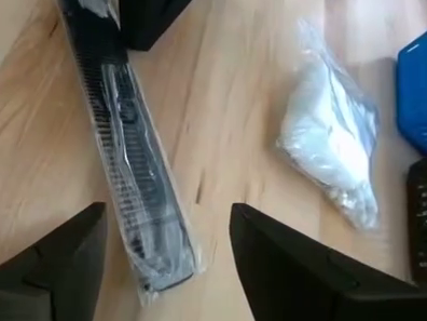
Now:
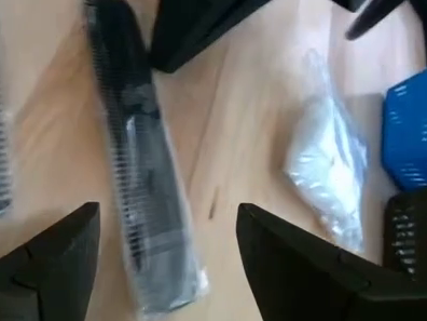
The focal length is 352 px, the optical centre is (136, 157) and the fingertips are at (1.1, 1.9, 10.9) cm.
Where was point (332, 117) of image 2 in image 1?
[328, 85]
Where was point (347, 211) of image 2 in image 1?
[356, 182]
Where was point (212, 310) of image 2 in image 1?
[209, 289]
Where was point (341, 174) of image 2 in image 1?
[344, 144]
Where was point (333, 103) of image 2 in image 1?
[329, 69]
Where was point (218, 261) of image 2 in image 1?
[210, 241]
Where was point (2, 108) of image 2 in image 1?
out of view
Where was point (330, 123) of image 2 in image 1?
[326, 91]
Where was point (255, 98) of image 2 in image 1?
[240, 71]
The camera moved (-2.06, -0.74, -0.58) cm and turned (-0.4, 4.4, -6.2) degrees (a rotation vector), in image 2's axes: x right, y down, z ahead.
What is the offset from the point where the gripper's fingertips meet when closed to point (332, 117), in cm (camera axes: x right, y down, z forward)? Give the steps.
In image 1: (328, 85)
Lens distortion: small
Corrected for the turn = (328, 85) rotated by (0.4, -4.4, 6.2) degrees = (301, 104)
Parallax in x = 301 - 332 = -31 px
Pixels from centre = 301 - 136 = 165 px
Depth = (focal length * move right - pixels from centre * move ahead) / parallax = (352 * (-2.06) - 165 * (-0.58)) / (-31) = (-725.12 - (-95.7)) / (-31) = -629.42 / (-31) = 20.3 cm
Right of the camera = (x - centre x) * depth / focal length = (332 - 136) * 20.3 / 352 = 11.3 cm
Down from the camera = (y - centre y) * depth / focal length = (117 - 157) * 20.3 / 352 = -2.3 cm
Offset = (right, down, depth) - fingertips = (11.3, -2.3, 20.3) - (1.1, 1.9, 10.9) = (10.2, -4.2, 9.4) cm
Would the fingertips close on that exact spot? no
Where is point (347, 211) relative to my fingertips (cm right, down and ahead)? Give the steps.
In image 1: (356, 182)
Lens distortion: small
Corrected for the turn = (356, 182) rotated by (0.4, -4.4, 6.2) degrees = (316, 200)
Parallax in x = 316 - 347 = -31 px
Pixels from centre = 316 - 136 = 180 px
Depth = (focal length * move right - pixels from centre * move ahead) / parallax = (352 * (-2.06) - 180 * (-0.58)) / (-31) = (-725.12 - (-104.4)) / (-31) = -620.72 / (-31) = 20.0 cm
Right of the camera = (x - centre x) * depth / focal length = (347 - 136) * 20.0 / 352 = 12.0 cm
Down from the camera = (y - centre y) * depth / focal length = (211 - 157) * 20.0 / 352 = 3.1 cm
Offset = (right, down, depth) - fingertips = (12.0, 3.1, 20.0) - (1.1, 1.9, 10.9) = (10.9, 1.2, 9.1) cm
Would the fingertips close on that exact spot? no
